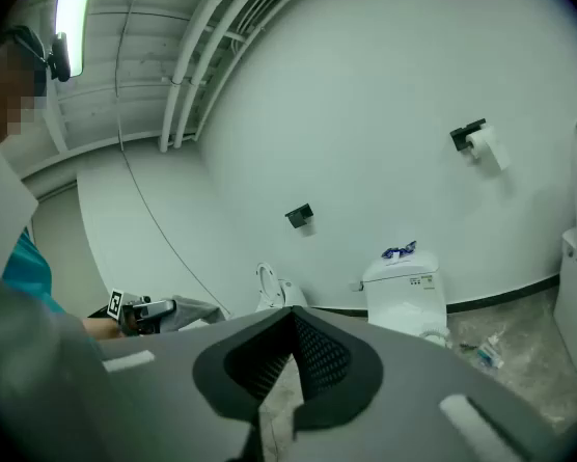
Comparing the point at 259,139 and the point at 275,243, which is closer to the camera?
the point at 259,139

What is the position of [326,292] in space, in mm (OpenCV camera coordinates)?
(351, 575, 1390)

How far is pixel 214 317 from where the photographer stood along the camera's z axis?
290 millimetres

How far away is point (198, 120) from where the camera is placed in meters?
1.674

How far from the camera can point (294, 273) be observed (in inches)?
61.37

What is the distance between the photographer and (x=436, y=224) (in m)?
0.679

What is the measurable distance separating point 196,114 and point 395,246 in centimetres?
264.6

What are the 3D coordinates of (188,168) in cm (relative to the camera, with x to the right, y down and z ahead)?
(-125.8, -77.2, 171.7)

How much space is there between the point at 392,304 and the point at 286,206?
101.4 cm

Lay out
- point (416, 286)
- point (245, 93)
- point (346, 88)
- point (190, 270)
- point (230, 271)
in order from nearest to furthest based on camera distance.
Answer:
point (416, 286) → point (346, 88) → point (245, 93) → point (190, 270) → point (230, 271)

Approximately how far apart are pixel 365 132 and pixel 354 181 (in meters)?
0.296

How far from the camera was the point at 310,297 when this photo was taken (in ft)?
5.077

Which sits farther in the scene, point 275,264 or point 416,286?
point 275,264

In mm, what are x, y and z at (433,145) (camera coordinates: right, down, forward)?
(727, -432, 554)

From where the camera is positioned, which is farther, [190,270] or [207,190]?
[207,190]

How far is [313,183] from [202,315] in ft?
3.286

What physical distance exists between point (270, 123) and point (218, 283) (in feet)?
5.496

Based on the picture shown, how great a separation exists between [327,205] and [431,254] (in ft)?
2.306

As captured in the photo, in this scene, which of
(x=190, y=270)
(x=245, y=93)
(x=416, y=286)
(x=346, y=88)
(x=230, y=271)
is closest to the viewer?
(x=416, y=286)

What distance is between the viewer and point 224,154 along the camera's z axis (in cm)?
153.2

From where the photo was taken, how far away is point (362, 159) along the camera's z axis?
32.11 inches

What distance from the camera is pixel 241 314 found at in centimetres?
171.5

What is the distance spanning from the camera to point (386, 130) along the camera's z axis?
26.44 inches
